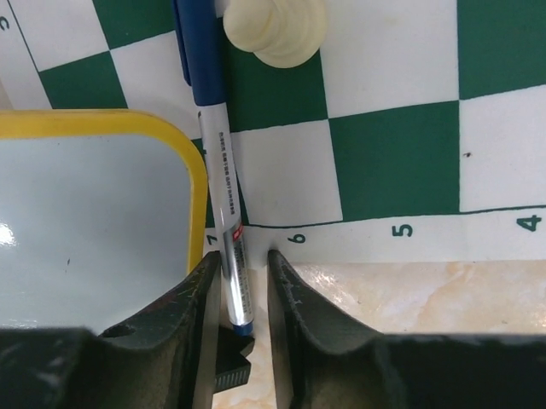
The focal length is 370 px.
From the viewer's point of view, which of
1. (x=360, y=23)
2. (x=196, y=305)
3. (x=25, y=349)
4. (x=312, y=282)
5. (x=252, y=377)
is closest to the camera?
(x=25, y=349)

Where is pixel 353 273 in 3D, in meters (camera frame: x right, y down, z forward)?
(0.031, 0.027, 0.143)

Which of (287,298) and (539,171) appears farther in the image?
(539,171)

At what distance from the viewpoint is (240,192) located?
5.52 inches

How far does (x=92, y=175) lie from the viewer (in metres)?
0.097

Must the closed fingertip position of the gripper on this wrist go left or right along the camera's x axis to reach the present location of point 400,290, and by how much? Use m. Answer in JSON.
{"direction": "right", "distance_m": 0.059}

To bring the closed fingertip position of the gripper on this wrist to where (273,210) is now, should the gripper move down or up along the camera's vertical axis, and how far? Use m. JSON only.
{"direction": "up", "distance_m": 0.019}

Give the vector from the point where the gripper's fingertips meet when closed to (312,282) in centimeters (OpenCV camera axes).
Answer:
(2.7, 1.0, 0.1)

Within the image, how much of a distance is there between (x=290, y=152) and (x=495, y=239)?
0.238 feet

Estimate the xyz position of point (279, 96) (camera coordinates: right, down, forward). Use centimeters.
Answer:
(0.2, -3.5, 12.1)

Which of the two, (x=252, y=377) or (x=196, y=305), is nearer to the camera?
(x=196, y=305)

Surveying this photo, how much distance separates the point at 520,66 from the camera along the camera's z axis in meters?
0.101

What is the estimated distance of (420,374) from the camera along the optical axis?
3.2 centimetres

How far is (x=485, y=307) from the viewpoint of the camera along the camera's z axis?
0.442 feet

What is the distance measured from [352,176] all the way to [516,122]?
0.158 ft

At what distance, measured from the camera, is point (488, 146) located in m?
0.111

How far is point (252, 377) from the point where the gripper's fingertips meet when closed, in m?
0.074

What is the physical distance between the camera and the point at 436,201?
122 mm

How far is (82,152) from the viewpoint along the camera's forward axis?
0.092m

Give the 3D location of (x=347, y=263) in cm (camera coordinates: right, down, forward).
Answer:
(2.8, 2.3, 14.2)

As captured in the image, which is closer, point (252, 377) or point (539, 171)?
point (539, 171)

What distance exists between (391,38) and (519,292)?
95 mm

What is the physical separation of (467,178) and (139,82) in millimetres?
116

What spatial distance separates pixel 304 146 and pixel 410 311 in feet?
0.249

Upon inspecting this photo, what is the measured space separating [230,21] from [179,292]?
0.074m

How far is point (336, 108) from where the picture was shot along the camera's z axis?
0.388ft

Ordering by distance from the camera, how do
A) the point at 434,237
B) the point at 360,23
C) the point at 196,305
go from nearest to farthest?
1. the point at 196,305
2. the point at 360,23
3. the point at 434,237
